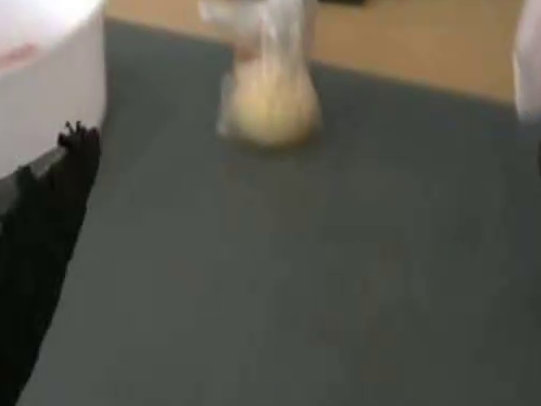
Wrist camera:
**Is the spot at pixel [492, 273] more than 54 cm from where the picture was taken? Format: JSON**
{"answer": false}

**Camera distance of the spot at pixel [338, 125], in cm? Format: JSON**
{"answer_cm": 47.5}

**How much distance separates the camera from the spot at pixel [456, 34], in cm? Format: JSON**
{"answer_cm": 59.2}

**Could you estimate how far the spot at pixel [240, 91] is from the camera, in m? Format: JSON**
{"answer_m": 0.447}

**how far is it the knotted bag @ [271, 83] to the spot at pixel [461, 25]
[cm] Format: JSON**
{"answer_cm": 29.4}

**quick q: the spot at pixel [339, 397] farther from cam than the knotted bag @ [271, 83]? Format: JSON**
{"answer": false}

